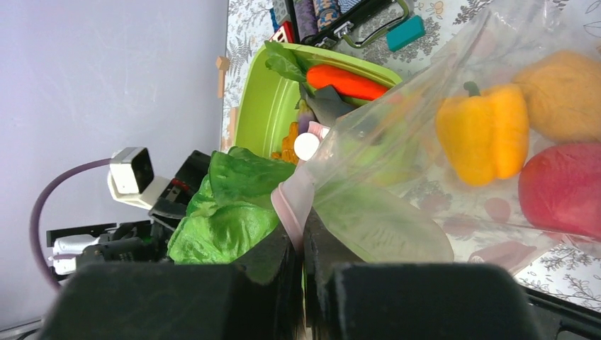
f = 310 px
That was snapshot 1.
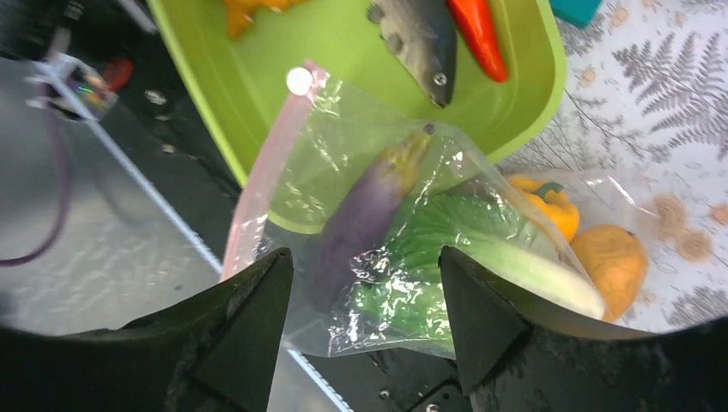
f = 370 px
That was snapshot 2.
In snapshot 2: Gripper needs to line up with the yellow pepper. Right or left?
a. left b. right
b.
